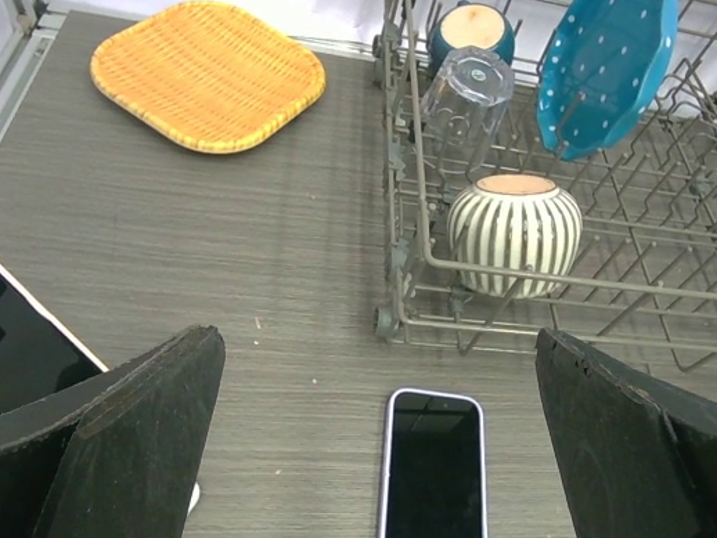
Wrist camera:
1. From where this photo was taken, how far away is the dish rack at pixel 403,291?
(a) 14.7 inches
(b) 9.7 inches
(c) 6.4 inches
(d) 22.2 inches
a
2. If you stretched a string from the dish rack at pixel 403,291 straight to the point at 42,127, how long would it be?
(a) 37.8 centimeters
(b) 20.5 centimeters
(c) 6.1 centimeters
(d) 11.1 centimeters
a
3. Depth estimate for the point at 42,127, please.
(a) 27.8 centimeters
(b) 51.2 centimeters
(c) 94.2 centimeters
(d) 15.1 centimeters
b
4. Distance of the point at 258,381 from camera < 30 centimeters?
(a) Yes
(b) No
b
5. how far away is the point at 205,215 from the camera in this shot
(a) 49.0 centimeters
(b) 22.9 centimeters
a
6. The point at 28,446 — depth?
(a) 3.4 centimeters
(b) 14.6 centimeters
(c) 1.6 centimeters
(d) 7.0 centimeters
d
